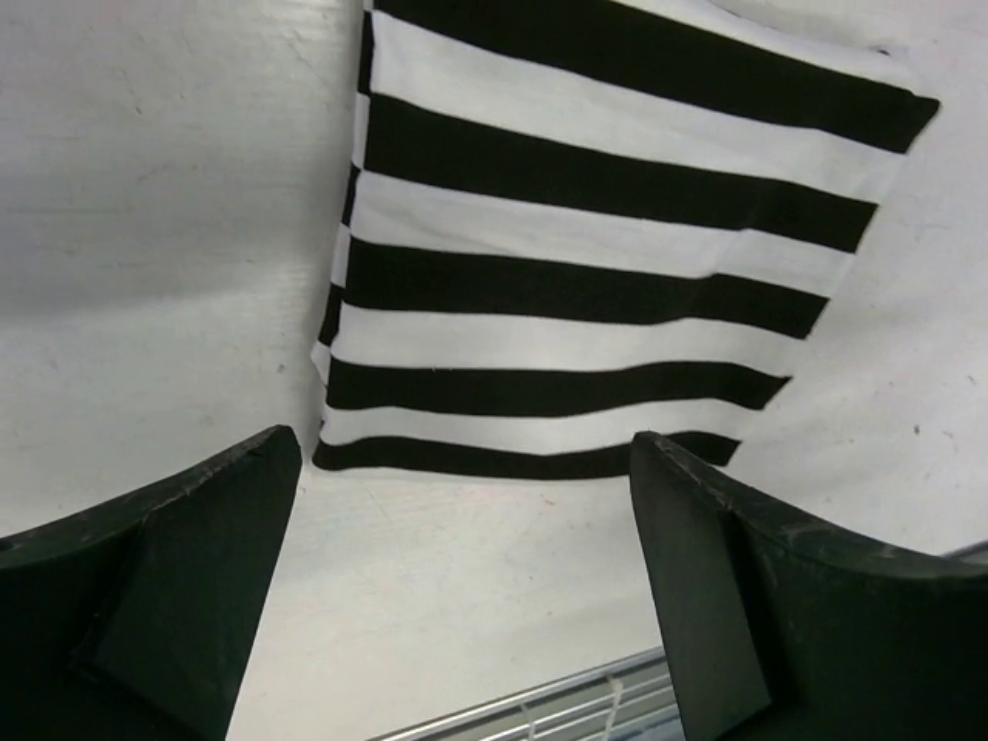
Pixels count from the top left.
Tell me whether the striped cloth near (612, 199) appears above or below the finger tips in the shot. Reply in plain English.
The striped cloth near (612, 199) appears above the finger tips in the shot.
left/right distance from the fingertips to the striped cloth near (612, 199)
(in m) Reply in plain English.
From here, 0.049 metres to the right.
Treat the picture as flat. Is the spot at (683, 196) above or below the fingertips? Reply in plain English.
The spot at (683, 196) appears above the fingertips in the picture.
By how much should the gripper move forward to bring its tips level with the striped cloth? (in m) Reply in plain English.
About 0.095 metres, forward only.
